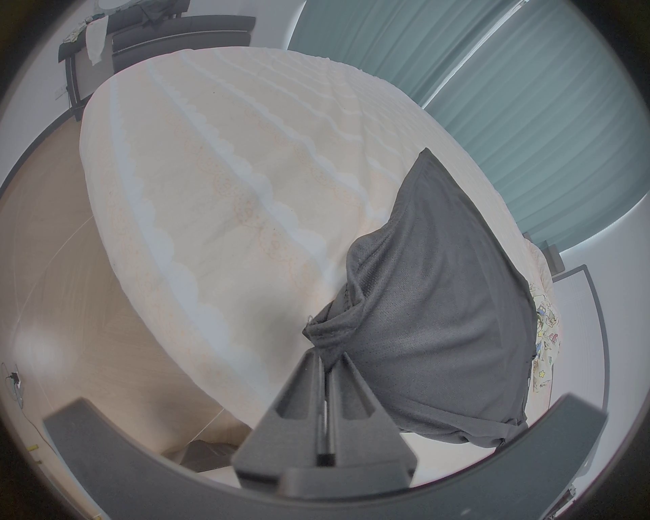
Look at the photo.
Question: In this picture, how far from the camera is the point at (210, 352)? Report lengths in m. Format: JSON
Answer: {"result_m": 0.076}

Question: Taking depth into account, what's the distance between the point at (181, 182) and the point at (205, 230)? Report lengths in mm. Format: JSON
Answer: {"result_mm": 46}

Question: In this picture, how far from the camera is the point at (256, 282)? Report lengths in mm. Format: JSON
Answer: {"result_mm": 97}

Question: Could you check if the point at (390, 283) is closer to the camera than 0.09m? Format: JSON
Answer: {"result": false}

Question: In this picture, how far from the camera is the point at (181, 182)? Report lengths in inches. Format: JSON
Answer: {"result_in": 3.8}

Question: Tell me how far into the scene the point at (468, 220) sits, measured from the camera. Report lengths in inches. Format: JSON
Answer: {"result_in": 10.1}

